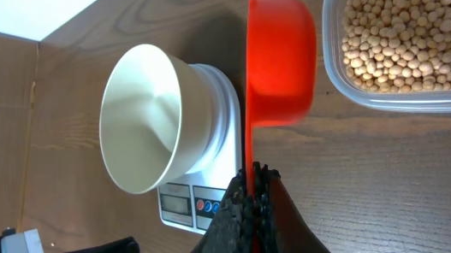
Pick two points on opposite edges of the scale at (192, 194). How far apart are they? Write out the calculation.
Real size ~ 21.0 cm
Edges: (186, 229), (225, 76)
Apparent size = sqrt((225 - 186)**2 + (229 - 76)**2) = 158 px
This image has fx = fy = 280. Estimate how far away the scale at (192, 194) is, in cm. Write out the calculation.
Distance from the camera = focal length * real size / apparent size = 280 * 21.0 / 158 = 37.2 cm
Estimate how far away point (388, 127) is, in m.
0.25
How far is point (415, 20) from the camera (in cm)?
19.3
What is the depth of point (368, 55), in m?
0.20
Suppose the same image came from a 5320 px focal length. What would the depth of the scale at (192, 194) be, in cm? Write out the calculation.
Distance from the camera = focal length * real size / apparent size = 5320 * 21.0 / 158 = 707.1 cm
